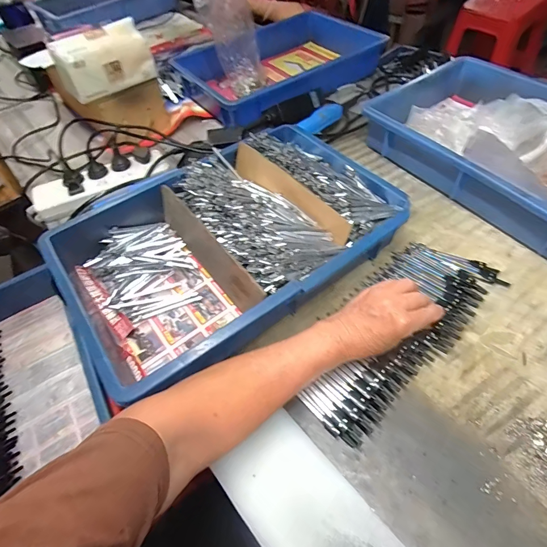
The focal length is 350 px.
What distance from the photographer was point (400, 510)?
31.8 cm

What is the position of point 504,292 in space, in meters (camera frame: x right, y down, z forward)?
(0.305, 0.025, 0.456)

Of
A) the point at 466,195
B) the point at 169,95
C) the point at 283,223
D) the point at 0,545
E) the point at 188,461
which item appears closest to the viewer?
the point at 0,545

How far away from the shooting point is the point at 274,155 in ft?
1.697

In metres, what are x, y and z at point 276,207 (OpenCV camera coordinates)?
(0.003, -0.085, 0.449)

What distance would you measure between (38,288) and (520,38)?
1.932 m

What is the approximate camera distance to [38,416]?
1.763 ft

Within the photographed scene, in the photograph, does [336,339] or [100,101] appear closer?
[336,339]

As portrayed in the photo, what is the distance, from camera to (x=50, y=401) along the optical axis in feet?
1.804

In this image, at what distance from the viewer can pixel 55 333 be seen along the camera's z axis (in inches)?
24.81

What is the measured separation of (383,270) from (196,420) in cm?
32.9

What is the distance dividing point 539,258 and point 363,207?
26.1cm

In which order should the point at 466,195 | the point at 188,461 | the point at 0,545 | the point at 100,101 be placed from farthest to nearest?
the point at 100,101, the point at 466,195, the point at 188,461, the point at 0,545

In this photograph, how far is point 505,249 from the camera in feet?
1.621

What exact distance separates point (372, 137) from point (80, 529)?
2.108ft

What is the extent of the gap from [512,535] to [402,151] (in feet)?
1.688

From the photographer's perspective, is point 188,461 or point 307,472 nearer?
point 188,461

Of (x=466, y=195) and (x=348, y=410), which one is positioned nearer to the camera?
(x=348, y=410)

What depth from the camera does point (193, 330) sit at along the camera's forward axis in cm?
43.9

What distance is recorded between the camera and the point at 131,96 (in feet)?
2.173

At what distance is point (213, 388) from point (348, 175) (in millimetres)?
345

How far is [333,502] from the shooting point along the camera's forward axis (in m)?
0.322

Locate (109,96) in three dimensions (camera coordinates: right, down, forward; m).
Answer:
(-0.301, -0.324, 0.632)
